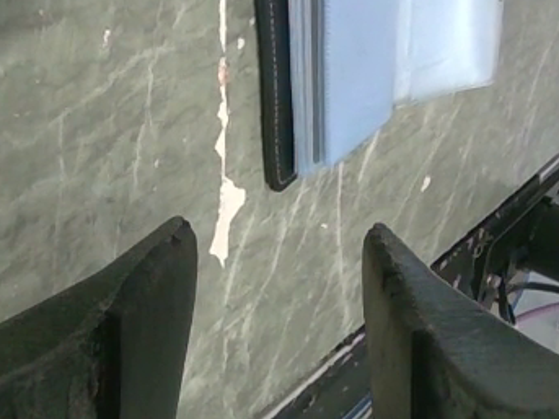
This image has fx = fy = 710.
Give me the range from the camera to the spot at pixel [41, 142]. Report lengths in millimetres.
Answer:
201 millimetres
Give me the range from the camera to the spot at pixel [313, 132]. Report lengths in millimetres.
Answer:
286 millimetres
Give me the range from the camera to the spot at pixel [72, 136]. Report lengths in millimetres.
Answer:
209 millimetres
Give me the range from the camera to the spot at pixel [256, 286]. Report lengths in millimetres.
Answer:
318 millimetres
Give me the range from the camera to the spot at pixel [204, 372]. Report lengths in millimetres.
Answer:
311 millimetres
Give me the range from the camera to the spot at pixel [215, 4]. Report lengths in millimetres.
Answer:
233 millimetres
